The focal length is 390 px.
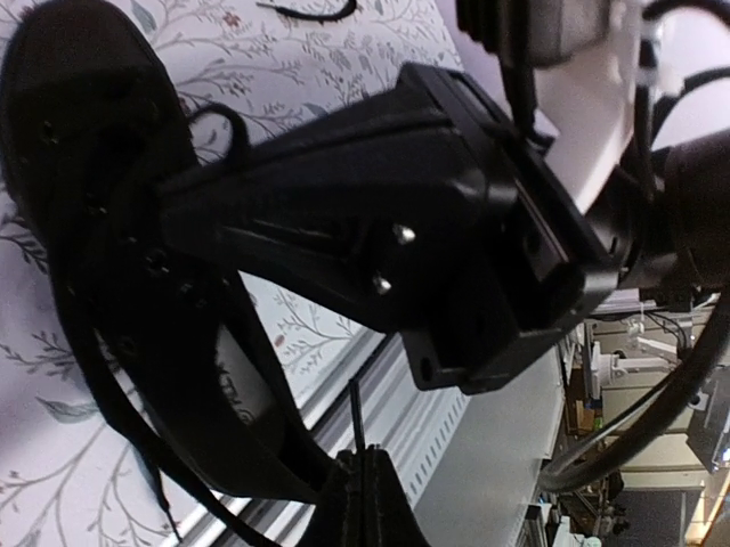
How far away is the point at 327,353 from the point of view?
255mm

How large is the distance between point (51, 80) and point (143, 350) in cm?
10.5

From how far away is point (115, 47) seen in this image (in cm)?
11.8

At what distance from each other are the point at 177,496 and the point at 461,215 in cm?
18.5

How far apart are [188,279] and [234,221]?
0.04 meters

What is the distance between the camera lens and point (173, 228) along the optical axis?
3.68 inches

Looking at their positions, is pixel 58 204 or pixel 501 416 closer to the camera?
pixel 58 204

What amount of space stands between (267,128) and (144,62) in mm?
109

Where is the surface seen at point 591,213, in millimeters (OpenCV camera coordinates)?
(75, -18, 111)

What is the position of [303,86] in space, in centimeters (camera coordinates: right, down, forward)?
(-4.3, -13.6, 26.8)

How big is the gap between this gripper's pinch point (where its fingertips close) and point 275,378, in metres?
0.06

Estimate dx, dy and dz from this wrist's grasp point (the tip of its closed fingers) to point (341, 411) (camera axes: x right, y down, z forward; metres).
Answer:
(-0.014, 0.048, 0.163)

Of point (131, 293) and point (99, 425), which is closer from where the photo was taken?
point (131, 293)

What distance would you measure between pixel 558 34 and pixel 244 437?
153 millimetres

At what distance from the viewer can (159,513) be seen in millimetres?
148

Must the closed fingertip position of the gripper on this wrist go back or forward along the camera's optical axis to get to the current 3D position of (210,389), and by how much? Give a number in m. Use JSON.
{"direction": "forward", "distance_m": 0.029}

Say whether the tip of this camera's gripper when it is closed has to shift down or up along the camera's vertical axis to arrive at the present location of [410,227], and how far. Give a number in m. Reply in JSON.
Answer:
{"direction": "up", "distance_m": 0.062}

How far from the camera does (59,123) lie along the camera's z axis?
0.337ft

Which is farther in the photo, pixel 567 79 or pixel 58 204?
pixel 58 204

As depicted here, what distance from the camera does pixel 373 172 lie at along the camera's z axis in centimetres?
8.6

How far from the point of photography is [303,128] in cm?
9.8

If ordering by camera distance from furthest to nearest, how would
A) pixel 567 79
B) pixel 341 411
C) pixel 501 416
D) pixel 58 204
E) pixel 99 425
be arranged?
pixel 501 416, pixel 341 411, pixel 99 425, pixel 58 204, pixel 567 79

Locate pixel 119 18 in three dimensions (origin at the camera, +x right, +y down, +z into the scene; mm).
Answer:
(-103, -106, 119)

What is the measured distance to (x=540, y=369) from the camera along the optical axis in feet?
2.14

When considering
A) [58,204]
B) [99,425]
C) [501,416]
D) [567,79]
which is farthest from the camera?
[501,416]

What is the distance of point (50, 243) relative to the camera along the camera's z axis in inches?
4.22
